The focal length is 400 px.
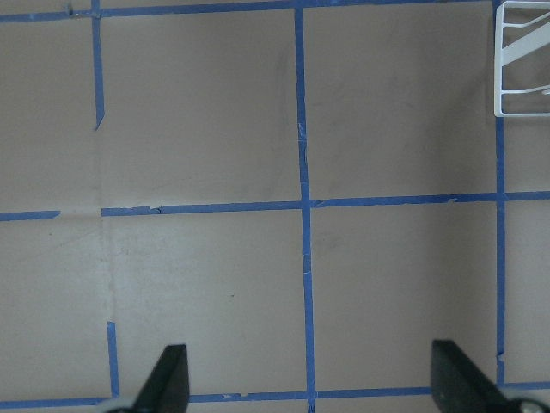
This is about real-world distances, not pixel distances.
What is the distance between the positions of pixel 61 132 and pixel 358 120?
36.1 centimetres

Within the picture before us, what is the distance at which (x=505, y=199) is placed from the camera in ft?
1.595

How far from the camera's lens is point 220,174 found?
0.487 metres

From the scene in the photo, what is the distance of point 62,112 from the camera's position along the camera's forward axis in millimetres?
484

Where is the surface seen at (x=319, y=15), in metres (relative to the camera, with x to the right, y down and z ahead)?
(0.051, -0.228, 0.476)

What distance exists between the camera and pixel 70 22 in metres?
0.479

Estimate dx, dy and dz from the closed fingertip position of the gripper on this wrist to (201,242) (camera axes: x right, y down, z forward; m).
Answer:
(-0.104, -0.014, 0.332)

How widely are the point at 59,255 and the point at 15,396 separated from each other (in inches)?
7.53

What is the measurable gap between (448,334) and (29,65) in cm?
60.9

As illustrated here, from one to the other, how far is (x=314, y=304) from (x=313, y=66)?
289mm

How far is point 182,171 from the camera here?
487mm

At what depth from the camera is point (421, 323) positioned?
1.626ft

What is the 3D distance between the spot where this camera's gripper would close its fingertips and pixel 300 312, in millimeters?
344

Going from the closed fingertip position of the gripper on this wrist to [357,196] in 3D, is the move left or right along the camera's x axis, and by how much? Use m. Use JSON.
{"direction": "right", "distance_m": 0.087}

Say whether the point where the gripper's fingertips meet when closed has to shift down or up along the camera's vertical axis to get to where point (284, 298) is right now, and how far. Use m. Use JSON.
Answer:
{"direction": "down", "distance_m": 0.057}

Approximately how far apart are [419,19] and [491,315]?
37.1 centimetres

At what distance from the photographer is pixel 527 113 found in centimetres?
47.9

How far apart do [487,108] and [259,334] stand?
1.281ft

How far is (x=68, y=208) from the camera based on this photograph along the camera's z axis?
1.611 ft

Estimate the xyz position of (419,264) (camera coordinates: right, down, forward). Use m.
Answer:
(0.176, 0.071, 0.491)

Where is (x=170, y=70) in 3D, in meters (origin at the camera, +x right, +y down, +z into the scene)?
(-0.128, -0.163, 0.481)

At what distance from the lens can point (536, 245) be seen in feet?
1.604
